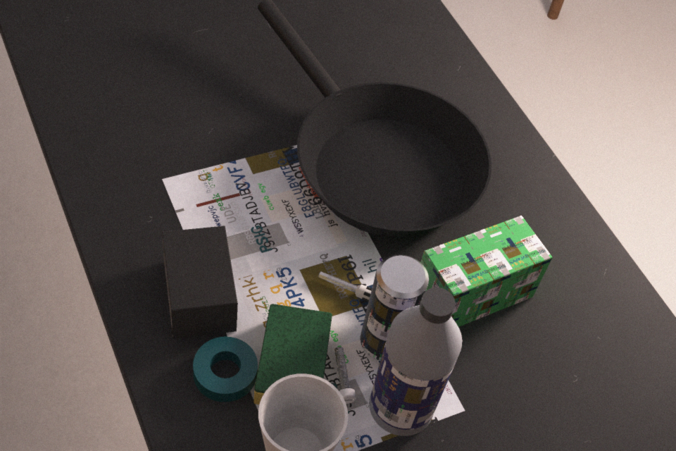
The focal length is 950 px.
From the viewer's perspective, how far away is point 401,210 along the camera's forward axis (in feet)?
3.80

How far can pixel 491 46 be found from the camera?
91.67 inches

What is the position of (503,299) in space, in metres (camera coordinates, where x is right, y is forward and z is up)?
(0.187, 1.072, -0.084)

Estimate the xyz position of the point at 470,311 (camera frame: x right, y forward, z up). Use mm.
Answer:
(146, 1052, -95)

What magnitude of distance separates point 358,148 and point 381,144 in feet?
0.10

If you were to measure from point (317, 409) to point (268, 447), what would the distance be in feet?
0.24

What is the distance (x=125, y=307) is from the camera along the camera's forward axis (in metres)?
1.04

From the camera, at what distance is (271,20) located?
1250 millimetres

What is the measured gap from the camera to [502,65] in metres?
2.29

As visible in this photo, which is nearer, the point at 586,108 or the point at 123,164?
the point at 123,164

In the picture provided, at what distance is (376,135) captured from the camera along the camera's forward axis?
1.23 m

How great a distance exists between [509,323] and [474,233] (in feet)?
0.38

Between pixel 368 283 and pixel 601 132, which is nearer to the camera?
pixel 368 283

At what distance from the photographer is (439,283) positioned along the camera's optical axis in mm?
1022

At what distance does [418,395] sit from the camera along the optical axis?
912 mm

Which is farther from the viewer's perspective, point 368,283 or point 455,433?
point 368,283

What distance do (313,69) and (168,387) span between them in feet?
1.51
